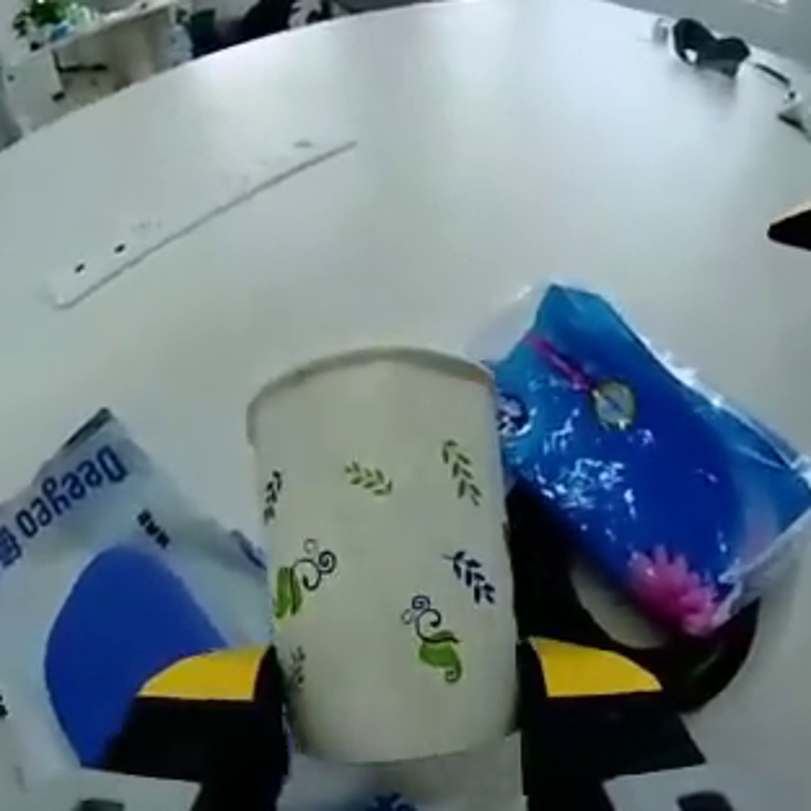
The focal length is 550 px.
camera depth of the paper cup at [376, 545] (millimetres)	100
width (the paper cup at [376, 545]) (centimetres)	4.9
